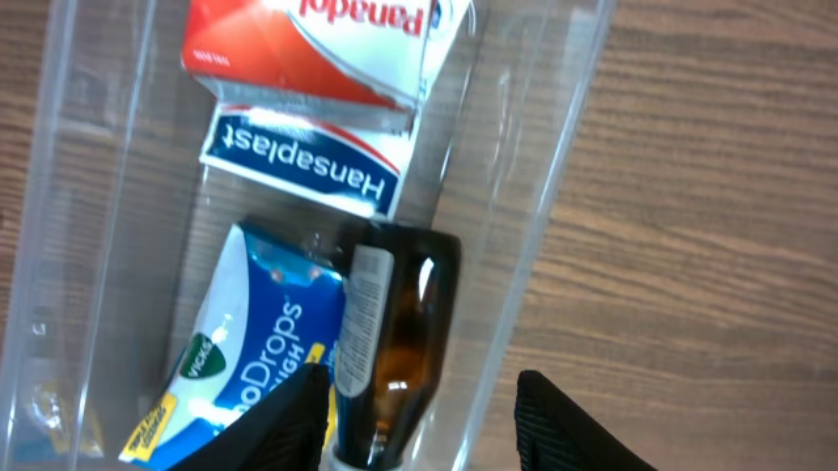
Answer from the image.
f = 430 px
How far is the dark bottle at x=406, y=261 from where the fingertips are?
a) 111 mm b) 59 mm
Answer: b
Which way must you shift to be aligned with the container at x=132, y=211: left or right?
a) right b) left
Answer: b
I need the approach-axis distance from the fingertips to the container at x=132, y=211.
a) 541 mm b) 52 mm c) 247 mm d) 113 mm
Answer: d
